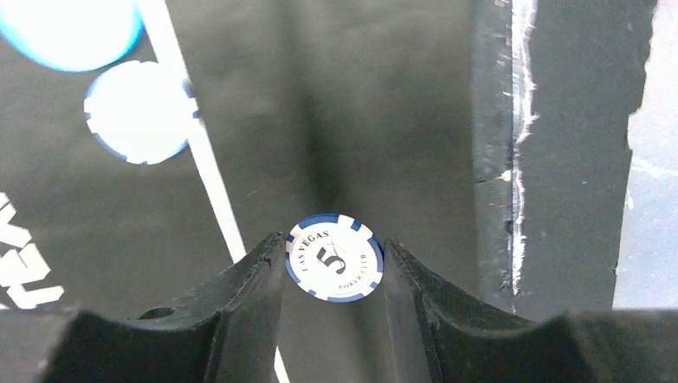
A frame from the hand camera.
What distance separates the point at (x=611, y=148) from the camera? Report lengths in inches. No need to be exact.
About 7 inches.
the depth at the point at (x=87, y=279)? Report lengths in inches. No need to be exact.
About 7 inches.
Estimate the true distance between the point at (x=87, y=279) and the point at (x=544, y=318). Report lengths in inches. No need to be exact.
About 10 inches.
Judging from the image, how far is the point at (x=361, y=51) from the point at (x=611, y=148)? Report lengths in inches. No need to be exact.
About 5 inches.
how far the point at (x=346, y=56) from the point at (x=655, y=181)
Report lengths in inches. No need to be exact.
About 6 inches.
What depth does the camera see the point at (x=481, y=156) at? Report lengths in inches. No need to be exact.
About 7 inches.
